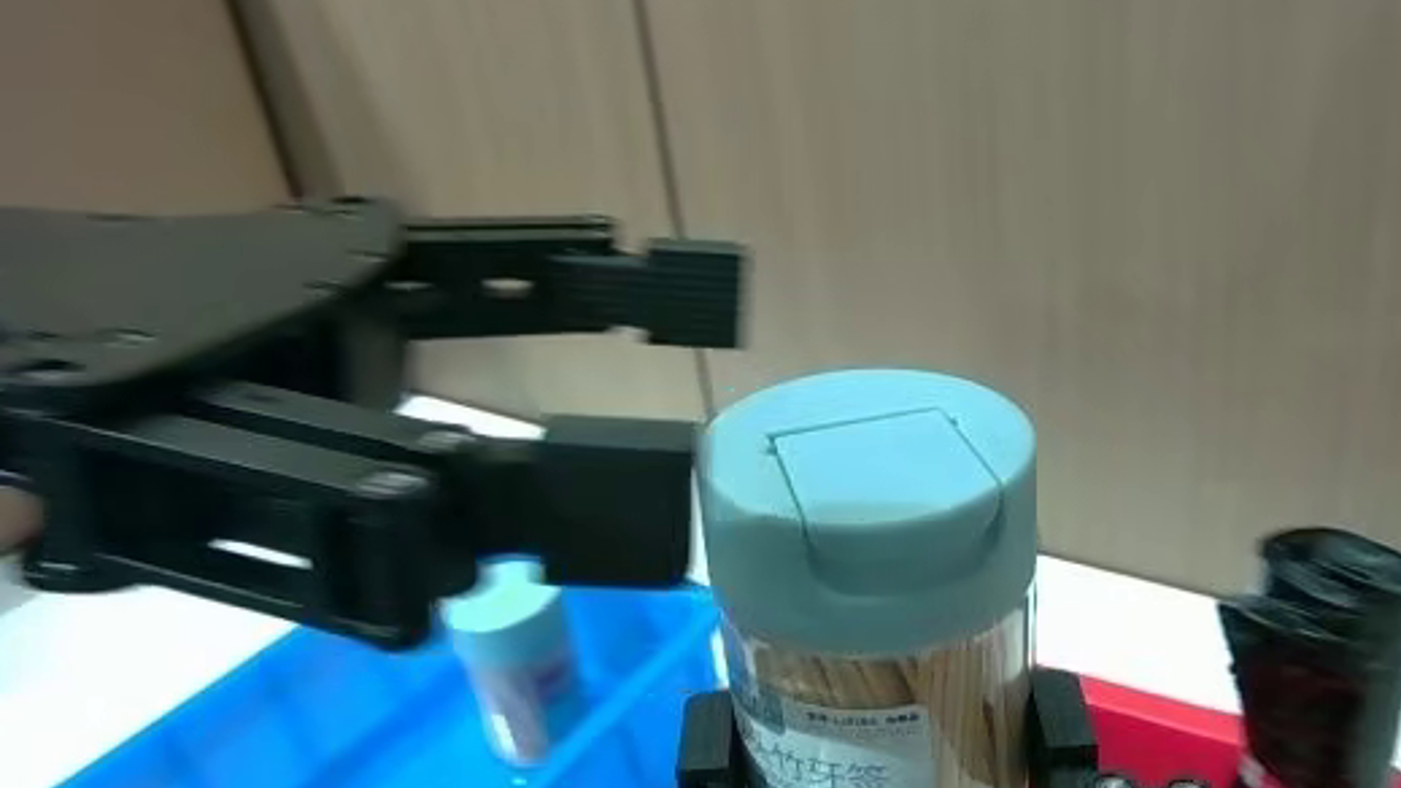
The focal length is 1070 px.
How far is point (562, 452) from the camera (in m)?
0.116
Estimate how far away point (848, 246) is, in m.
0.583
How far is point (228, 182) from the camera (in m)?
0.781
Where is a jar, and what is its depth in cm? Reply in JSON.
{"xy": [867, 492], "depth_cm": 12.8}
